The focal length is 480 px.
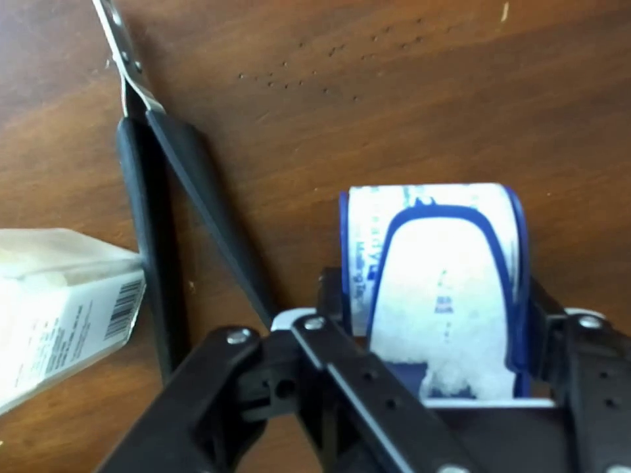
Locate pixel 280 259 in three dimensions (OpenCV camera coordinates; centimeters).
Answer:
(-1.4, 0.9, 19.4)

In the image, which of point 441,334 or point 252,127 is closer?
point 441,334

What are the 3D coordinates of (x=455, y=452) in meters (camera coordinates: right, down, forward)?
(0.021, 0.032, 0.071)

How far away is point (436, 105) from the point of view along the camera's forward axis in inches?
7.33

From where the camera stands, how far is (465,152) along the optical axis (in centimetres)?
18.6

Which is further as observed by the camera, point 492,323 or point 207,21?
point 207,21

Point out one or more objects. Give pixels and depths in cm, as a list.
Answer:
- jar (37, 315): 13.0 cm
- masking tape (445, 262): 13.6 cm

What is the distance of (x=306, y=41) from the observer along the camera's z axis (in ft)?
0.622

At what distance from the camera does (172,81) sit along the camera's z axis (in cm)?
19.5

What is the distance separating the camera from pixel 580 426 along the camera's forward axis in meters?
0.077

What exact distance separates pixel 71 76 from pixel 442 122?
14.9cm

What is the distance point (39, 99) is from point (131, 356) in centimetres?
11.1

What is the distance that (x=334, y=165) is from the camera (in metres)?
0.191

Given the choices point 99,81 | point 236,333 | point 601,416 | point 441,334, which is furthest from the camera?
point 99,81

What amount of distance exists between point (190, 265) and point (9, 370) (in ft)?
0.262

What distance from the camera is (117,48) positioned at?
18.1cm

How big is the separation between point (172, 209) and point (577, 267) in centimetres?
16.2

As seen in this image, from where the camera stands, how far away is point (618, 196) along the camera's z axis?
0.182 metres
